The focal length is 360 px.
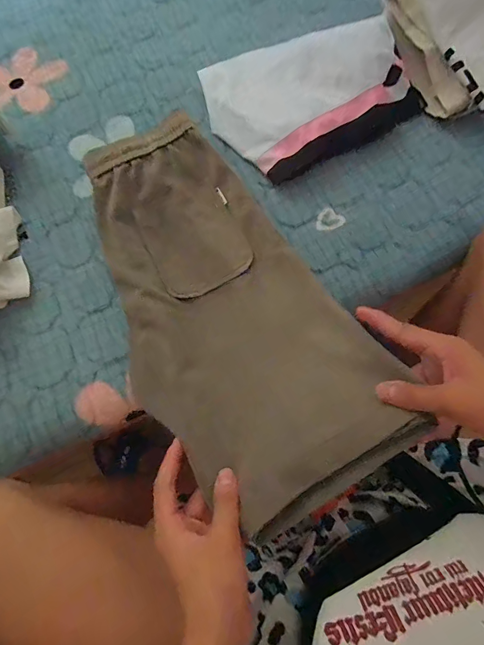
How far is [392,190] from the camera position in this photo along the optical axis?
51.1 centimetres

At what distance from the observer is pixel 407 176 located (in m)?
0.518

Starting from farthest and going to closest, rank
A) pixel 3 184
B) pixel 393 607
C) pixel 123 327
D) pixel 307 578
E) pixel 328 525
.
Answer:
pixel 3 184 → pixel 123 327 → pixel 328 525 → pixel 307 578 → pixel 393 607

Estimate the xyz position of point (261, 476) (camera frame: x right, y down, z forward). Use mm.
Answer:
(17, 135, 313)

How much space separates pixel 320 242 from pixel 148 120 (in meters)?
0.333

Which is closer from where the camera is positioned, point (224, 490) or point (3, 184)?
point (224, 490)

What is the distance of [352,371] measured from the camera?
342 millimetres

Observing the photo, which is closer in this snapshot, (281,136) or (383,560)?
(383,560)

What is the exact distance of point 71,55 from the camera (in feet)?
1.971

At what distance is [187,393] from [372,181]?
1.305 ft

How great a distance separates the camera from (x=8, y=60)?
2.004 ft

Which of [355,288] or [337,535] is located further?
[355,288]

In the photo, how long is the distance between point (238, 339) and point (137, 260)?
0.568 feet

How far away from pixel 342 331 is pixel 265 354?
0.276 ft

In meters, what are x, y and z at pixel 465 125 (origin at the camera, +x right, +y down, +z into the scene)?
(0.327, -0.289, 0.525)

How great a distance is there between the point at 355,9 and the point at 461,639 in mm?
838

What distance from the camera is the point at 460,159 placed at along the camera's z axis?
523 millimetres

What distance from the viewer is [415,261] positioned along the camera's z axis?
48.2cm

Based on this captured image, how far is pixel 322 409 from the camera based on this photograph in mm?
336

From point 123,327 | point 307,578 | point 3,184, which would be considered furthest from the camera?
point 3,184

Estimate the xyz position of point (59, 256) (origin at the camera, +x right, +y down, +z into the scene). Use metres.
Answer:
(-0.250, -0.091, 0.493)

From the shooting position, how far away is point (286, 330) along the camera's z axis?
395mm

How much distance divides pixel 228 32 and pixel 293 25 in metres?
0.113
